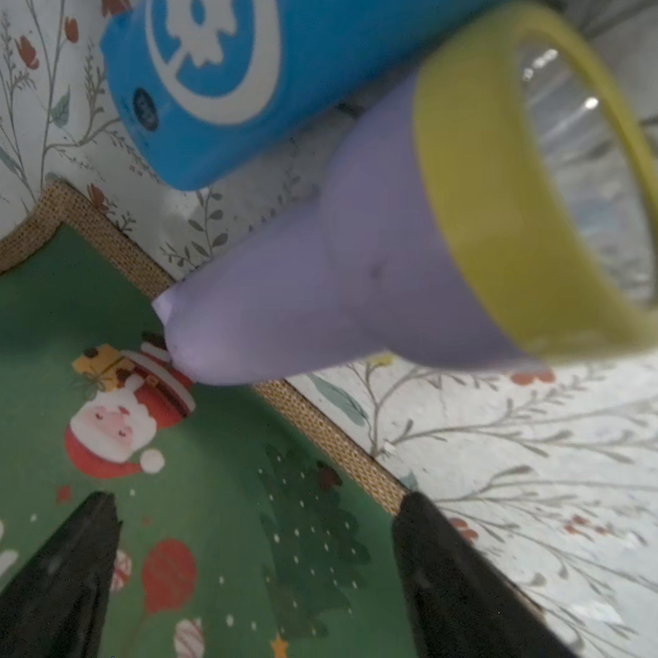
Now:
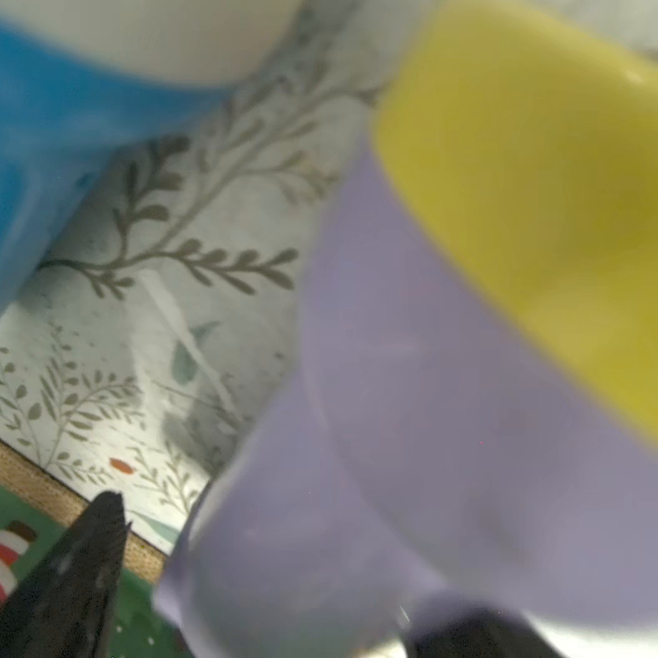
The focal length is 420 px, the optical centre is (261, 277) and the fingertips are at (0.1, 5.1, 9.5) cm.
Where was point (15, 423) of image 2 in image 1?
[198, 269]
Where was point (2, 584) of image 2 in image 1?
[185, 402]
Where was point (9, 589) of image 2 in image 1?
[191, 408]
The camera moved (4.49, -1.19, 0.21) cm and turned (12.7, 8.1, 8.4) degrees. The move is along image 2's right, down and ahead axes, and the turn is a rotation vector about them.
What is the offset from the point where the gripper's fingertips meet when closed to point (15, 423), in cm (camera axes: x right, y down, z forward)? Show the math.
In image 1: (198, 269)
Lens distortion: small
Without the rotation = (198, 269) rotated by (-12.7, -8.1, -8.4) degrees = (140, 379)
Disparity in x = 140 − 15 = 125 px
Pixels from centre = 140 − 261 = -121 px
Depth = (focal length × move right − pixels from centre × move ahead) ÷ disparity = (420 × 4.49 − (-121) × 0.21) ÷ 125 = (1885.8 − (-25.41)) ÷ 125 = 1911.21 ÷ 125 = 15.3 cm
Right of the camera ≈ -8.9 cm
Down from the camera ≈ 5.0 cm
From the fingertips = (right, down, depth) − fingertips = (-8.9, 5.0, 15.3) − (0.1, 5.1, 9.5) = (-9.0, -0.1, 5.8) cm
Between the fingers? no
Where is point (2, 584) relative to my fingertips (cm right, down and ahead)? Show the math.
In image 1: (185, 402)
Lens distortion: small
Without the rotation = (185, 402) rotated by (-12.7, -8.1, -8.4) degrees = (140, 536)
Disparity in x = 140 − 2 = 138 px
Pixels from centre = 140 − 261 = -121 px
Depth = (focal length × move right − pixels from centre × move ahead) ÷ disparity = (420 × 4.49 − (-121) × 0.21) ÷ 138 = (1885.8 − (-25.41)) ÷ 138 = 1911.21 ÷ 138 = 13.8 cm
Right of the camera ≈ -8.5 cm
Down from the camera ≈ 9.4 cm
From the fingertips = (right, down, depth) − fingertips = (-8.5, 9.4, 13.8) − (0.1, 5.1, 9.5) = (-8.6, 4.3, 4.3) cm
Between the fingers? no
